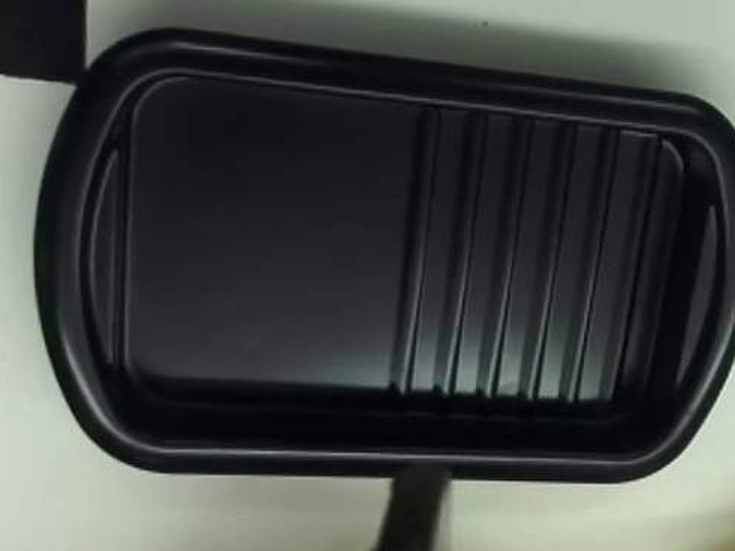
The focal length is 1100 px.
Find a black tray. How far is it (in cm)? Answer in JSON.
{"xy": [394, 259], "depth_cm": 41.7}
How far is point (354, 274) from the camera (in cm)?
41.5
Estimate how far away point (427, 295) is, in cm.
42.5
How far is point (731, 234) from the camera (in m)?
0.428
